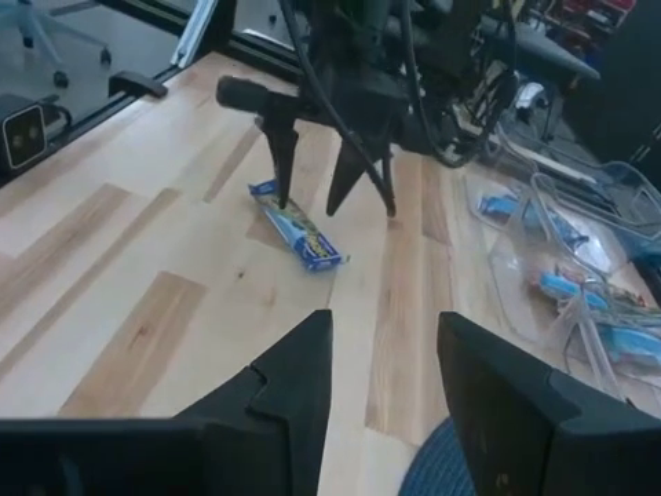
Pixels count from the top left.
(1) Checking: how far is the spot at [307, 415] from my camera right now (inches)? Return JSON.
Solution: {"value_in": 2.9}
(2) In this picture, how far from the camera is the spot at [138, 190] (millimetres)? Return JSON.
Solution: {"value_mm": 411}
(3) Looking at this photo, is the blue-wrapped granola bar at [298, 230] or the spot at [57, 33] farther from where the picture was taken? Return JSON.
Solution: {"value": "spot at [57, 33]"}
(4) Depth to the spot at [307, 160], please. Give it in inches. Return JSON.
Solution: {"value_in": 22.1}
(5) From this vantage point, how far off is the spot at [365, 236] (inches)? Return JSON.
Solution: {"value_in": 19.0}
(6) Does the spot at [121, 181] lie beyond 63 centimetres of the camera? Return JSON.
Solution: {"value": false}
